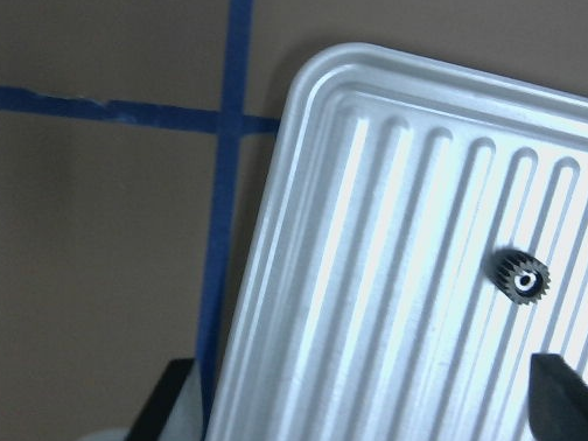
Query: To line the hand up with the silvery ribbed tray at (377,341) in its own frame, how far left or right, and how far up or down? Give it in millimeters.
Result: It's 14 millimeters right and 31 millimeters down in the gripper's frame.
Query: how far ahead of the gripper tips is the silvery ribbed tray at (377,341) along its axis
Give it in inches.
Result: Still 3.5 inches.
